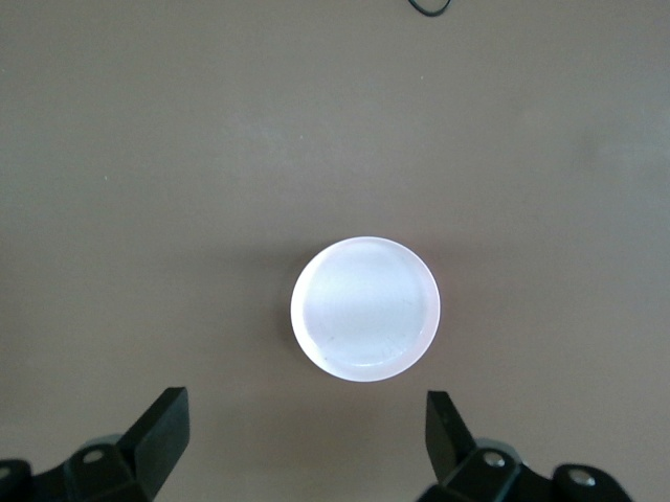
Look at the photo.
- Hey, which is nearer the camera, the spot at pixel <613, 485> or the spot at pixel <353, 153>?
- The spot at pixel <613, 485>
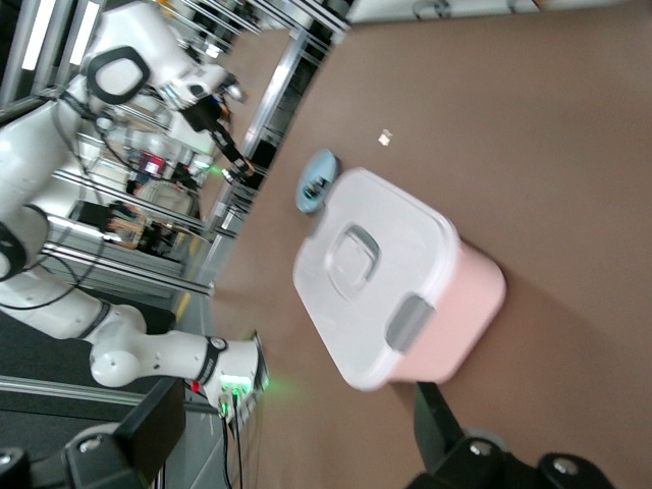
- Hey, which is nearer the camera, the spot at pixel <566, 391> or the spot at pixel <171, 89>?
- The spot at pixel <566, 391>
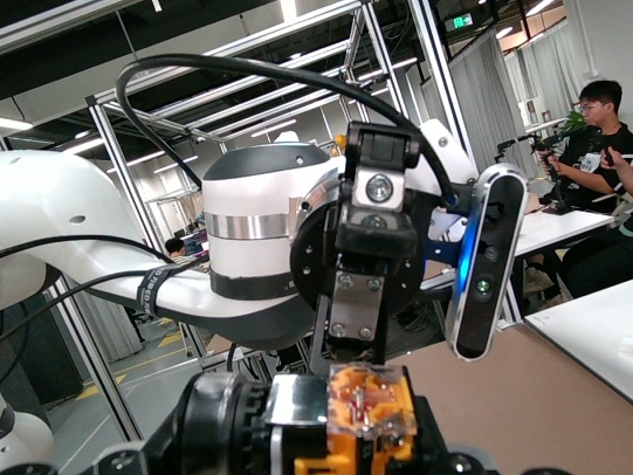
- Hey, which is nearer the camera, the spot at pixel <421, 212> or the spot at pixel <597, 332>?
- The spot at pixel <421, 212>
